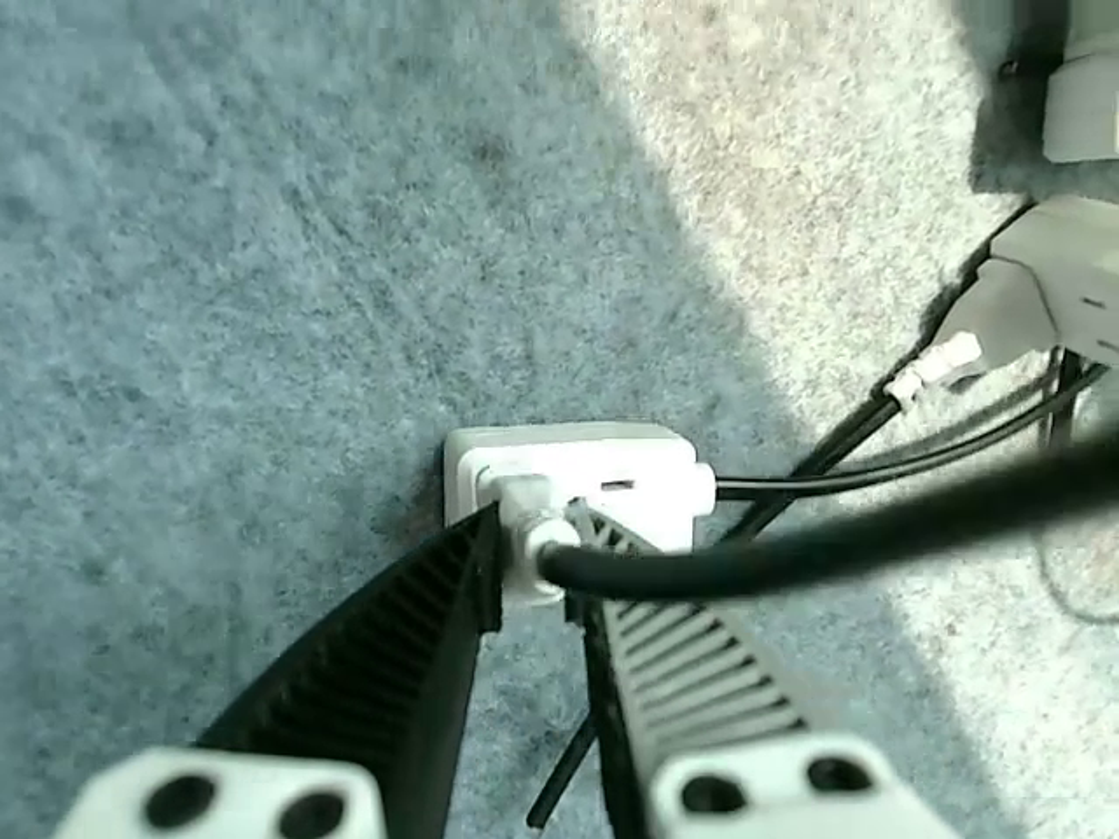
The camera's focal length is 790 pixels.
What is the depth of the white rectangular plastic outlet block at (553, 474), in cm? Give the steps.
Actual span ≈ 5.2 cm
Opposite edges: (444, 462), (714, 493)
Span in pixels = √((714 - 444)² + (493 - 462)²) = 272 px
Depth = focal length × actual span / span in pixels = 790 × 5.2 / 272 = 15.1 cm
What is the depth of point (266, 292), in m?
0.14
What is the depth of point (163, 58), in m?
0.12
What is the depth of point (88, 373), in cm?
13.2
